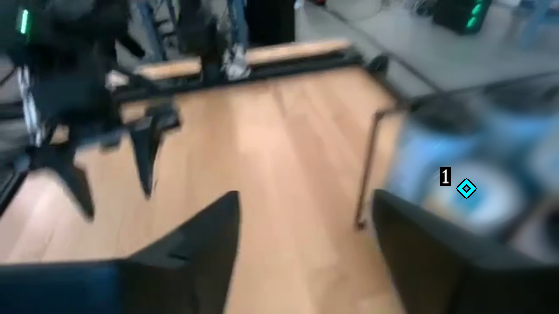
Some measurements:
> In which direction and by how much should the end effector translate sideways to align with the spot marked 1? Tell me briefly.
It's 120 mm right.
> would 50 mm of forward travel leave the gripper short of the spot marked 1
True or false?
True.
